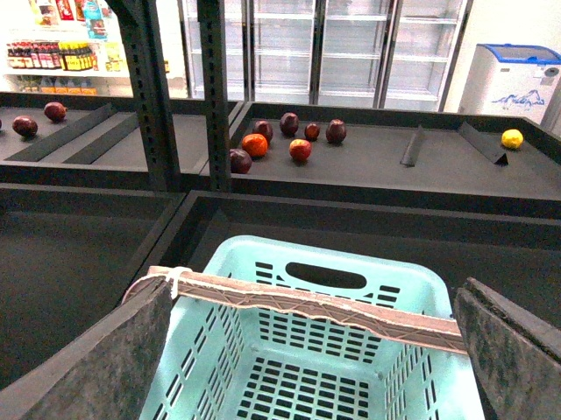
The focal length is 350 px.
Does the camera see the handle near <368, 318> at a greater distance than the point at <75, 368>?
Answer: Yes
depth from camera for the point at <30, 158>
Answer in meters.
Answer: 1.141 m
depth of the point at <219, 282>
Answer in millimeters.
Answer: 290 mm
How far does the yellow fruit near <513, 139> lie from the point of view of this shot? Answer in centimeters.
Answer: 133.2 cm
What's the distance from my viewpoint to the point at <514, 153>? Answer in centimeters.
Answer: 132.8 cm
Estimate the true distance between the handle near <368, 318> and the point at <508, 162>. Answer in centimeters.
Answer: 127.1 cm
